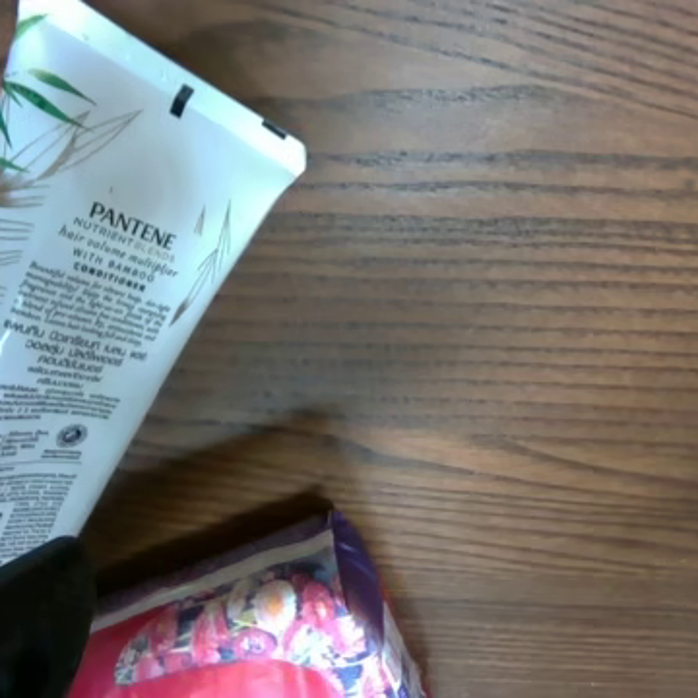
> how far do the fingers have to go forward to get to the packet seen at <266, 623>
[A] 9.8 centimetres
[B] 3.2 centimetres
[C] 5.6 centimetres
[C] 5.6 centimetres
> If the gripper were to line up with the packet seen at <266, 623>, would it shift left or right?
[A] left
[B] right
[A] left
